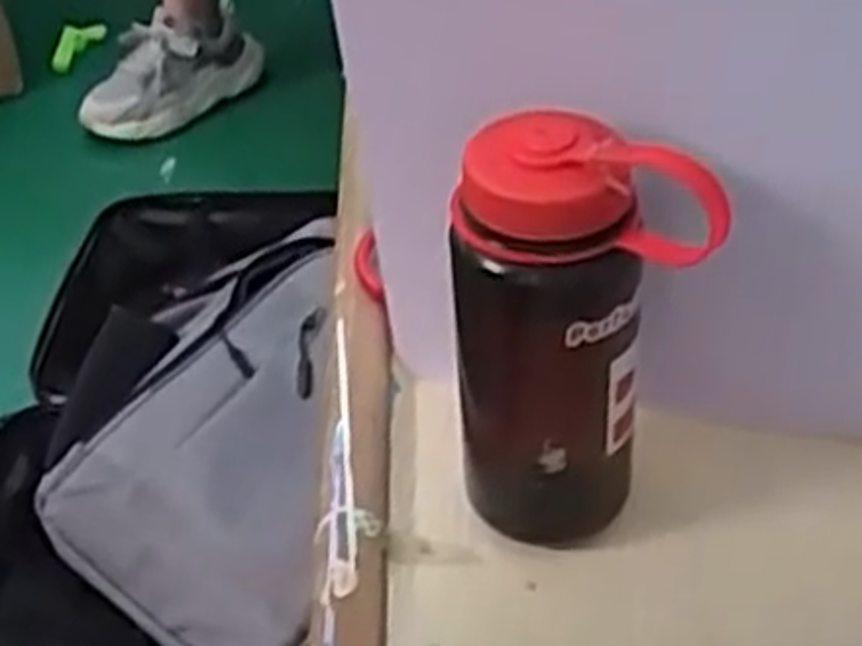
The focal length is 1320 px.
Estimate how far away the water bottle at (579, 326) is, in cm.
47.3
